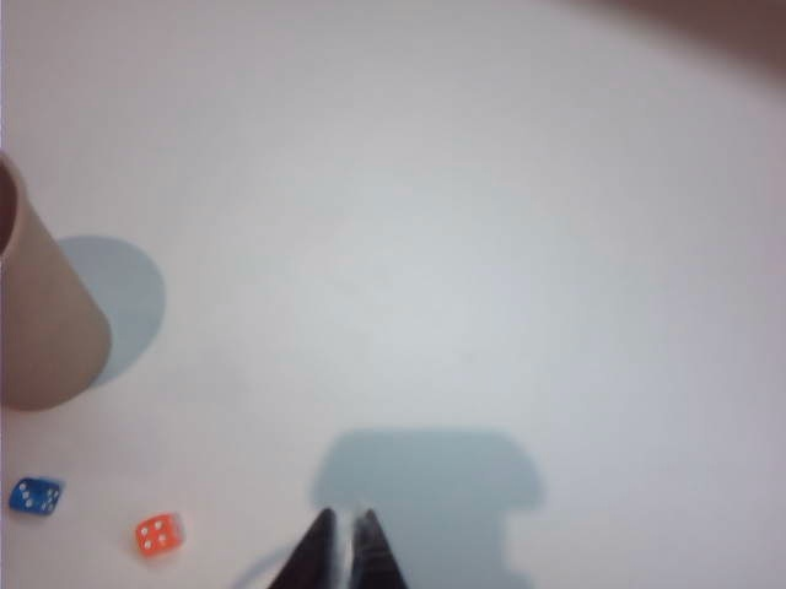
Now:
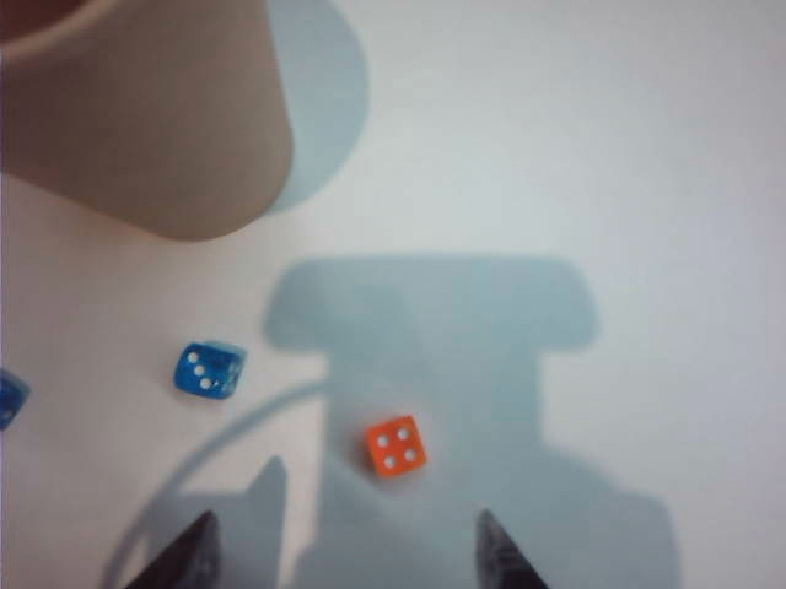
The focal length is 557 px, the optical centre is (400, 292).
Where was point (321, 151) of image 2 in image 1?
[132, 343]
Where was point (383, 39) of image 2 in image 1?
[181, 270]
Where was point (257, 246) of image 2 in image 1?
[81, 409]
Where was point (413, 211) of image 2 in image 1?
[191, 378]
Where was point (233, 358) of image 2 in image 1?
[53, 486]
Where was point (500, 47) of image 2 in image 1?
[257, 271]
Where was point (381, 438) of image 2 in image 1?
[145, 531]
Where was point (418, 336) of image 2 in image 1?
[187, 462]
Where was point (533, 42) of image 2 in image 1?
[278, 267]
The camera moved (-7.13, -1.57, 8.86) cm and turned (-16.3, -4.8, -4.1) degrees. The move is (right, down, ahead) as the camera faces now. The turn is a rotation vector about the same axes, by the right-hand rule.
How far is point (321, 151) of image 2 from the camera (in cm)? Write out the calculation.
In image 1: (132, 343)
Lens distortion: small
With the camera's turn undone = (132, 343) rotated by (16.3, 4.8, 4.1) degrees = (186, 167)
Shift in x = 186 - 321 = -135 px
Pixels from centre = 186 - 400 = -214 px
Depth = (focal length * move right - pixels from centre * move ahead) / shift = (557 * (-7.13) - (-214) * 8.86) / (-135) = (-3971.41 - (-1896.04)) / (-135) = -2075.37 / (-135) = 15.4 cm
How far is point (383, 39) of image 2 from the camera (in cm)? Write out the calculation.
In image 1: (181, 270)
Lens distortion: small
With the camera's turn undone = (181, 270) rotated by (16.3, 4.8, 4.1) degrees = (231, 93)
Shift in x = 231 - 383 = -152 px
Pixels from centre = 231 - 400 = -169 px
Depth = (focal length * move right - pixels from centre * move ahead) / shift = (557 * (-7.13) - (-169) * 8.86) / (-152) = (-3971.41 - (-1497.34)) / (-152) = -2474.07 / (-152) = 16.3 cm
